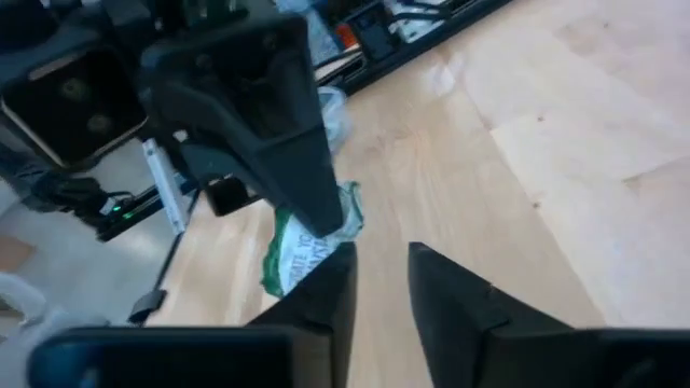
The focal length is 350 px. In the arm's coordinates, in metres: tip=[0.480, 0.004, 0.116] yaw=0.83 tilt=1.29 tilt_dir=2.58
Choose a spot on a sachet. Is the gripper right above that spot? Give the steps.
Sachet: pixel (307, 247)
Going straight down, the gripper lands at: (497, 387)
Error right in the image ≈ -0.022 m
Error up in the image ≈ 0.008 m
Image right, in the arm's axes = (cos(yaw), sin(yaw)) = (cos(0.83), sin(0.83)) = (0.675, 0.738)
Image up, in the arm's axes = (-sin(yaw), cos(yaw)) = (-0.738, 0.675)
Move = error right × image right + error up × image up = -0.022 × (0.675, 0.738) + 0.008 × (-0.738, 0.675) = (-0.021, -0.011) m
Target = tip + move = (0.480, 0.004) + (-0.021, -0.011) = (0.459, -0.007) m
Distance to move = √((-0.021)² + (-0.011)²) = 0.024 m
Lined up (within 0.02 m)? 0.024 ≥ 0.02, so no
